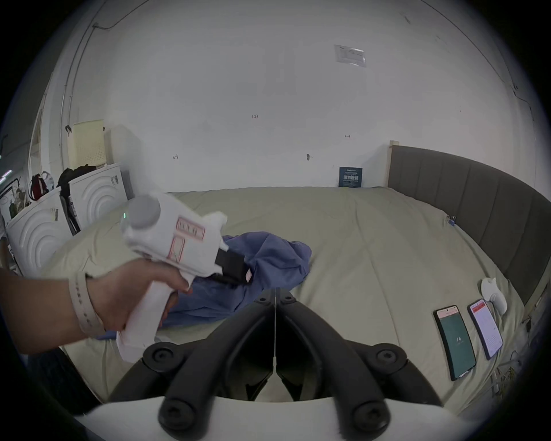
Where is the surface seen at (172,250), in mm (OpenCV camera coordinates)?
(-104, 30, 141)

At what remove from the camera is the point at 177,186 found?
114.1 cm

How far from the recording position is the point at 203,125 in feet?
3.088

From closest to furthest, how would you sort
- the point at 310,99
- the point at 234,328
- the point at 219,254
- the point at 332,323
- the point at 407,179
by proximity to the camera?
the point at 234,328 < the point at 219,254 < the point at 332,323 < the point at 407,179 < the point at 310,99

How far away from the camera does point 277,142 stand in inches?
38.74

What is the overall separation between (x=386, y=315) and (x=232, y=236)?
0.424 metres

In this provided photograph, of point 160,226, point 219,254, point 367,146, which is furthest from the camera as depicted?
point 367,146

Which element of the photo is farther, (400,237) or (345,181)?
(345,181)

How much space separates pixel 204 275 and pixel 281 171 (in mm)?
982

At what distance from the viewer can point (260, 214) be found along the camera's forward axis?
61.3 cm

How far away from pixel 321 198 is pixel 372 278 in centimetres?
52.5

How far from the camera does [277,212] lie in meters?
0.624

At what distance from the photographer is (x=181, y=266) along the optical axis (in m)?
0.152

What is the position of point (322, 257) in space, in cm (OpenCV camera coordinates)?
(11.4, 8.9, 37.6)

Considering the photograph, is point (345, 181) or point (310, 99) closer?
point (310, 99)

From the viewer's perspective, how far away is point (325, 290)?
0.953 ft

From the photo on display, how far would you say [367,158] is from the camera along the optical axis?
0.980 m

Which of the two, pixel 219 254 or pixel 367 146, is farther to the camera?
pixel 367 146

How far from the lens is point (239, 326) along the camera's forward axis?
0.065 m

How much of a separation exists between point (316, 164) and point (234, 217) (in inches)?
28.08

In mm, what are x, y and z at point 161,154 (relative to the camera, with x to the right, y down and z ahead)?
(-919, -534, 1031)

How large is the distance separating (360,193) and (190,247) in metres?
0.885

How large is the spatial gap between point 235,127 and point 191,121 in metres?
0.346
